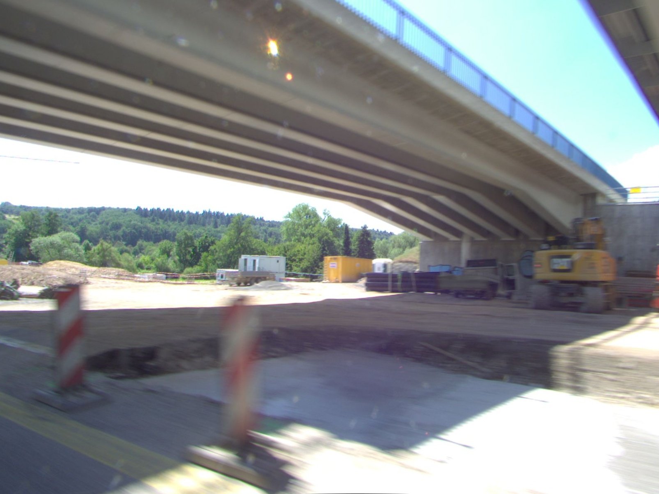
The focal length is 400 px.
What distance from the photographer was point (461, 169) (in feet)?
51.9

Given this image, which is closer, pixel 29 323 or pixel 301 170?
pixel 29 323

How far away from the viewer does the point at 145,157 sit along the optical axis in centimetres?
1732

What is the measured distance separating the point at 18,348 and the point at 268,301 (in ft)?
44.3

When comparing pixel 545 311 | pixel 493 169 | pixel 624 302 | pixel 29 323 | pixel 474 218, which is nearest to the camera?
pixel 29 323

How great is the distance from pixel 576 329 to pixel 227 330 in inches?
394

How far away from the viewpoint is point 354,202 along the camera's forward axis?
25452 millimetres

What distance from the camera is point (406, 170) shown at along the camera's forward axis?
1626cm

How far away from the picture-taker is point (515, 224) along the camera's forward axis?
79.1 ft

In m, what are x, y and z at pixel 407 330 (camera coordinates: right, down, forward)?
(2.03, 2.10, 10.42)

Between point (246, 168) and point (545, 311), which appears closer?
point (545, 311)

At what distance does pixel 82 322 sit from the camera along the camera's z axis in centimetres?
461

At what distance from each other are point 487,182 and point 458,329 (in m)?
8.94

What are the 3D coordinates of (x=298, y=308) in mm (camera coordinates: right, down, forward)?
(-1226, 2442, 16632)

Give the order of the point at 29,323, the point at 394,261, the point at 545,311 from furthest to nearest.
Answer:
the point at 394,261, the point at 545,311, the point at 29,323

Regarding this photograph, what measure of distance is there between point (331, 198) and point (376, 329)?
14177 millimetres

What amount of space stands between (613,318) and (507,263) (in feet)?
45.2

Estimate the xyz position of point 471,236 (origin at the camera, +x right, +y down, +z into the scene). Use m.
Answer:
(10.18, -0.72, 28.31)

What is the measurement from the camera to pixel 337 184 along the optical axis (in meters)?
21.5

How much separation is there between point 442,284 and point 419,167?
664 centimetres

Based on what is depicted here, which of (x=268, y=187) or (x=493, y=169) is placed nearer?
(x=493, y=169)

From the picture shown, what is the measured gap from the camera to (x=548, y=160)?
722 inches

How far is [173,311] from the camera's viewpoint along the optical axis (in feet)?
46.5
